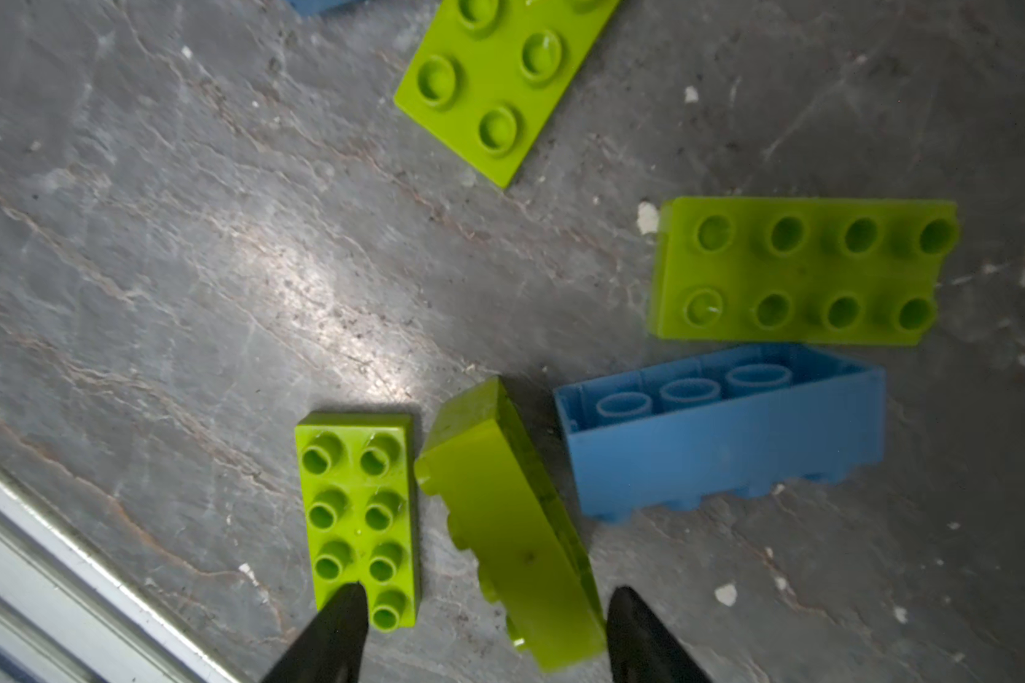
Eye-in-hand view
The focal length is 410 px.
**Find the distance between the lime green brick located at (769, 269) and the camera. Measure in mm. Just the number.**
96

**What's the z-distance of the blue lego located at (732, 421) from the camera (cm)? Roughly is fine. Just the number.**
9

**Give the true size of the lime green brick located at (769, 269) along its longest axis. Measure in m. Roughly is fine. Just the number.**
0.06

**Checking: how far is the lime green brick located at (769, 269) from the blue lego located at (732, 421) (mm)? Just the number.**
37

